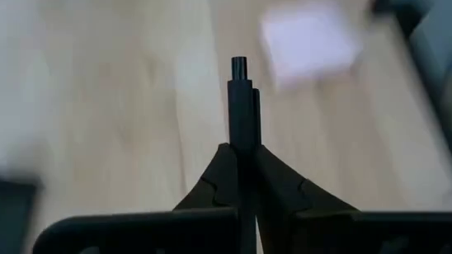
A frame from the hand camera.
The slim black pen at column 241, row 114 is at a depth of 99 mm.
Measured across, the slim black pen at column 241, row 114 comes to 12 mm.
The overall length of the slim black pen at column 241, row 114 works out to 37 mm.
